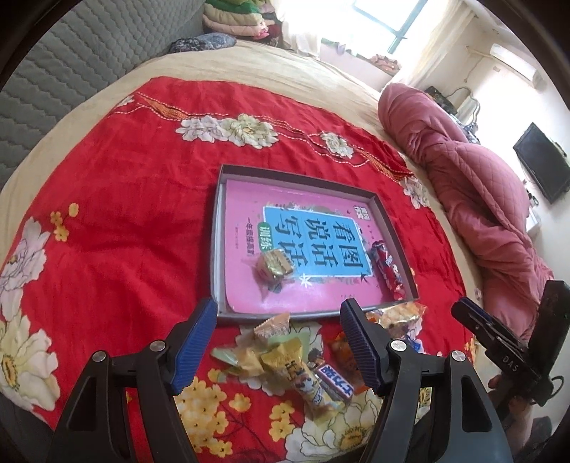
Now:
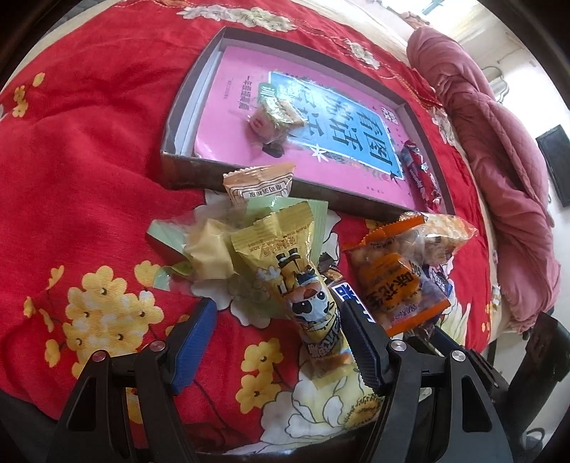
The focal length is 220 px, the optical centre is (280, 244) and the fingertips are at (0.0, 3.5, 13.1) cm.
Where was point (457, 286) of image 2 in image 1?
[426, 342]
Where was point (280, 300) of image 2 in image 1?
[289, 383]
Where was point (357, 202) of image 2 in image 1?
[332, 316]
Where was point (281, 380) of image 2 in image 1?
[294, 422]
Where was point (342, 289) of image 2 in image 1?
[325, 369]
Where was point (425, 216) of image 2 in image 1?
[381, 311]
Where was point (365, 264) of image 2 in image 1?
[340, 351]
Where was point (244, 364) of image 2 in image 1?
[272, 415]
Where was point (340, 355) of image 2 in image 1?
[325, 405]
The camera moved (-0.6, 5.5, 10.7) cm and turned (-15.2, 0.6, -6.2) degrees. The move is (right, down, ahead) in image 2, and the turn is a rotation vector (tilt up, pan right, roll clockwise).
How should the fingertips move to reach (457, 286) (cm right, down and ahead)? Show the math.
Same point in image 1: (426, 342)
Lens distortion: too large to triangulate
Depth by eye: about 21.5 cm
Right of the camera: about 23.2 cm
Down from the camera: about 5.5 cm
Offset = (right, down, depth) - fingertips = (23.2, 5.5, 21.5) - (0.0, 3.5, 13.1) = (23.2, 2.0, 8.4) cm
Between the fingers? no
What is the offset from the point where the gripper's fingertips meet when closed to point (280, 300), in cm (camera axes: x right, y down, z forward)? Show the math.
Same point in image 1: (289, 383)
Lens distortion: too large to triangulate
Depth by eye: about 10.3 cm
Right of the camera = (x - centre x) * depth / focal length = (280 - 280) * 10.3 / 220 = 0.0 cm
Down from the camera = (y - centre y) * depth / focal length = (300 - 244) * 10.3 / 220 = 2.6 cm
Offset = (right, down, depth) - fingertips = (0.0, 2.6, 10.3) - (0.0, 3.5, 13.1) = (0.0, -0.9, -2.8) cm
Between the fingers? maybe
